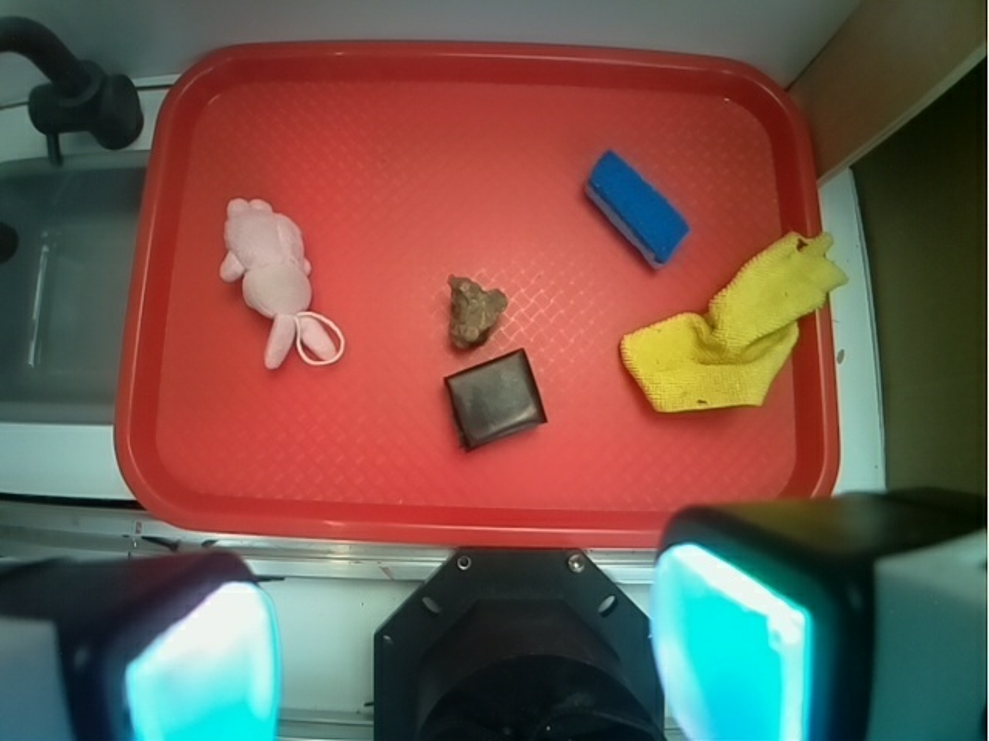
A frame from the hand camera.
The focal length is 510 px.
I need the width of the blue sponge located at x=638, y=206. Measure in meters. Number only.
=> 0.032
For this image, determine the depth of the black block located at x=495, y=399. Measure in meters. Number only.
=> 0.273
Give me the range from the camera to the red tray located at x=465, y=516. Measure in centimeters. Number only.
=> 27.9
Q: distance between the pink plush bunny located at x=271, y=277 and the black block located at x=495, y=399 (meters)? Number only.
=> 0.136
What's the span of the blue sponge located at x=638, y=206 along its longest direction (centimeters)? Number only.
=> 6.8
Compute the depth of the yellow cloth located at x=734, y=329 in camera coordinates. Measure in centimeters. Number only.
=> 26.9
